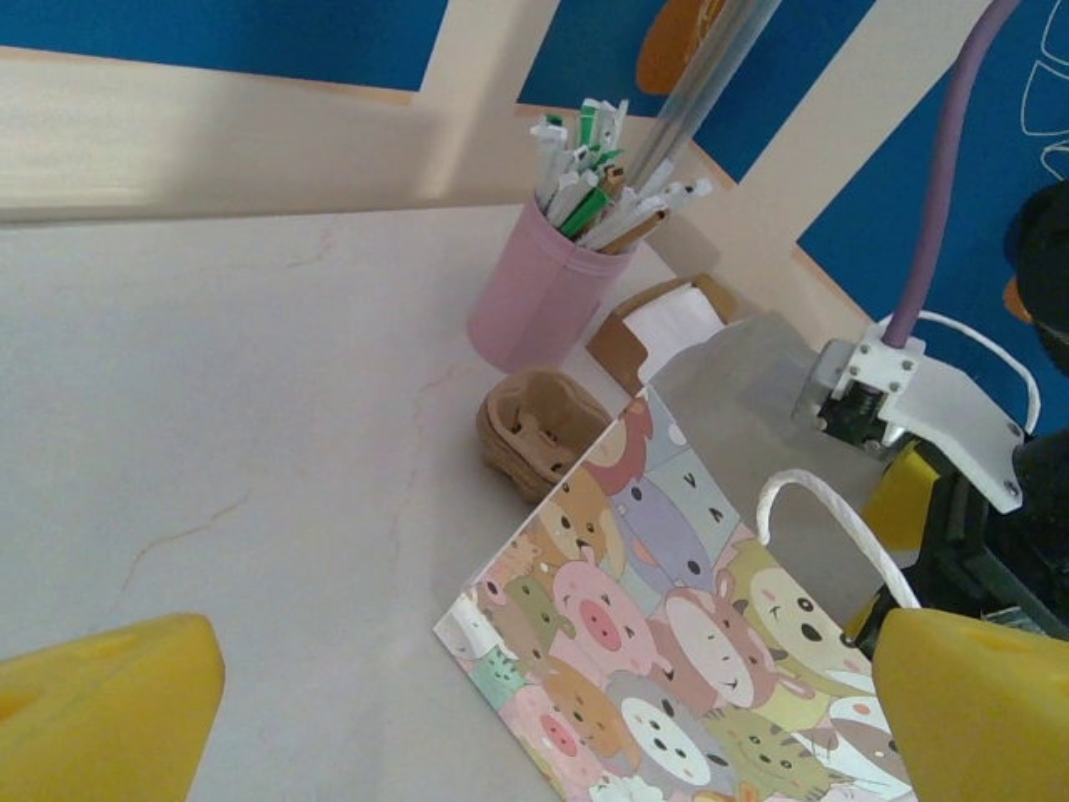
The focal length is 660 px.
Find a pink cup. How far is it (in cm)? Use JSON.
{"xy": [547, 288], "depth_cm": 55.3}
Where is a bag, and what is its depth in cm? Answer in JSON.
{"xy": [637, 635], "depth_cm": 29.8}
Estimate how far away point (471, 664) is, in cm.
41.4
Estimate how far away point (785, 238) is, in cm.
82.0
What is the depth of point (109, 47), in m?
0.460
